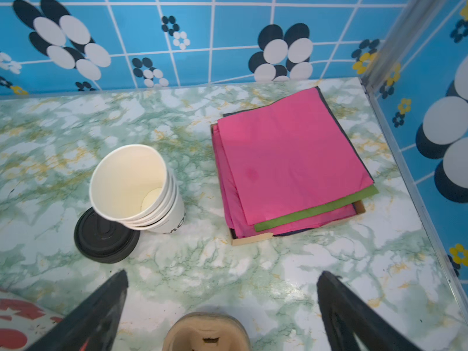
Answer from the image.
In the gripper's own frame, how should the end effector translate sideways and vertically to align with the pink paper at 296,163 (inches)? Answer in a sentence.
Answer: The sideways and vertical offset from the gripper's axis to the pink paper at 296,163 is 5in right and 2in down.
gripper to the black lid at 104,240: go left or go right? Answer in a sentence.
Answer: From the hand's current position, the black lid at 104,240 is to the left.
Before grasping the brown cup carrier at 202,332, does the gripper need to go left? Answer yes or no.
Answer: yes
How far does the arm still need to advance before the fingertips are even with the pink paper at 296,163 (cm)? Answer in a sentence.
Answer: To be level with the pink paper at 296,163, the gripper must still advance 25cm.
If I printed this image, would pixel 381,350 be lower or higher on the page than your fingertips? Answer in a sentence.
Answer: Pixel 381,350 is lower in the image.
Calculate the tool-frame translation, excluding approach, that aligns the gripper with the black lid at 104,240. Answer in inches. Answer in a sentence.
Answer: To center the black lid at 104,240 on the tool axis, the gripper moves 7in left and 5in down.
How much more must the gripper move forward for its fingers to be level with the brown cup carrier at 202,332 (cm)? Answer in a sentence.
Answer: The forward distance from the fingertips along the approach axis to the brown cup carrier at 202,332 is 7cm.
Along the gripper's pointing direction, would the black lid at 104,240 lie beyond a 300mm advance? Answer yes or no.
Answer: no
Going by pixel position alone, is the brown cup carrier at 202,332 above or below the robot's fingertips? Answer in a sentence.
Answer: In the camera image, the brown cup carrier at 202,332 is below the robot's fingertips.
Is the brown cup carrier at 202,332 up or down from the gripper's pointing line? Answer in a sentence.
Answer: In the end effector's frame, the vertical direction toward the brown cup carrier at 202,332 is down.
